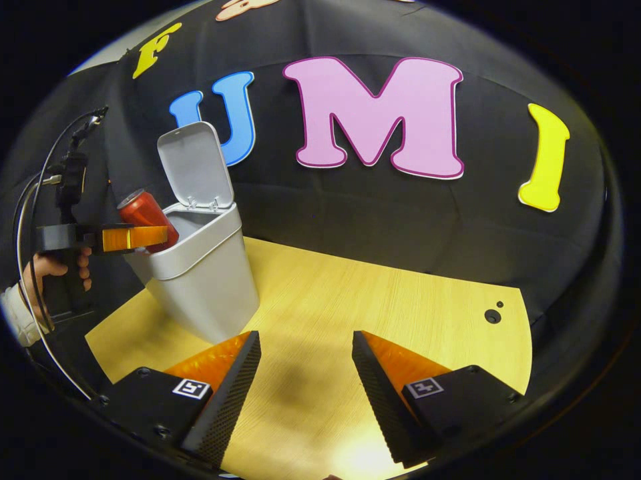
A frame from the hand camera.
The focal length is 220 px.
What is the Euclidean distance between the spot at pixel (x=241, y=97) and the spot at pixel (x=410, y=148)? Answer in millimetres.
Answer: approx. 398 millimeters
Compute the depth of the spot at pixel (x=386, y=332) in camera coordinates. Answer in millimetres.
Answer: approx. 411 millimeters
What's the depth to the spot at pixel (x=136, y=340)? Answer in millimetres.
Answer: approx. 355 millimeters
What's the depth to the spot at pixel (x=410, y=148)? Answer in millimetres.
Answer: approx. 347 millimeters
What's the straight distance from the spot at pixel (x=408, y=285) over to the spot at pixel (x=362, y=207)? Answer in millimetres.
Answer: approx. 267 millimeters
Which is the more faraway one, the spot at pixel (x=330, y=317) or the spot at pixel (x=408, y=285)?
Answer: the spot at pixel (x=408, y=285)
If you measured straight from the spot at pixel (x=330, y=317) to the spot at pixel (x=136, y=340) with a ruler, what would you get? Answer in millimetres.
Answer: approx. 544 millimeters
